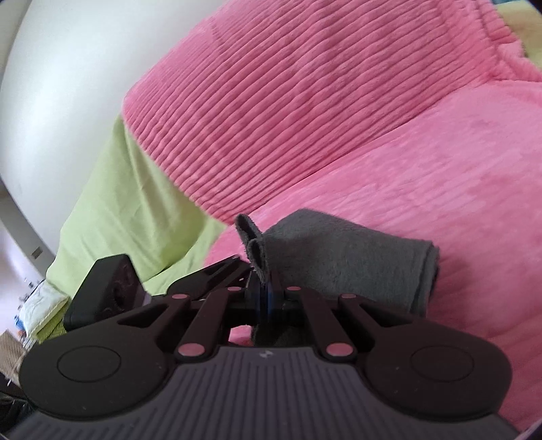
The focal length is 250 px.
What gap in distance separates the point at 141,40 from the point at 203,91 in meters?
0.424

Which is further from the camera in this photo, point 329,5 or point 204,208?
point 204,208

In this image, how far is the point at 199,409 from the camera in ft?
0.122

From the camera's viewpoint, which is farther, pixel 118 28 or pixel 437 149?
pixel 118 28

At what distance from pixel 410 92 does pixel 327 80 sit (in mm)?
161

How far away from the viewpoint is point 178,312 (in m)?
0.073

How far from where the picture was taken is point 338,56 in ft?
1.248

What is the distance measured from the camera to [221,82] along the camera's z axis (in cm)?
44.2

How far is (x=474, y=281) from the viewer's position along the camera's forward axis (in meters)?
0.139

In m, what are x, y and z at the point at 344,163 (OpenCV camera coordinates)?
(0.148, -0.102, 0.468)

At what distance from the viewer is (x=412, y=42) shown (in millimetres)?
329

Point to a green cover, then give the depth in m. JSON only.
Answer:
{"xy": [128, 203], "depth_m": 0.697}

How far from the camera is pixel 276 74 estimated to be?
418mm

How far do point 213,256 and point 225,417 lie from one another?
1.803 ft

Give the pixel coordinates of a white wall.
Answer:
(61, 74)

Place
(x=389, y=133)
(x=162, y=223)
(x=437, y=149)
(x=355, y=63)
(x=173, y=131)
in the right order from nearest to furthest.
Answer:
(x=437, y=149), (x=355, y=63), (x=389, y=133), (x=173, y=131), (x=162, y=223)

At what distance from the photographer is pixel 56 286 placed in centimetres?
131.6

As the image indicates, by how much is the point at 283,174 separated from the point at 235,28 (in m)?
0.323

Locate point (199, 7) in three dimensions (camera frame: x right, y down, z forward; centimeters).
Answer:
(-19.3, -59.0, 51.3)
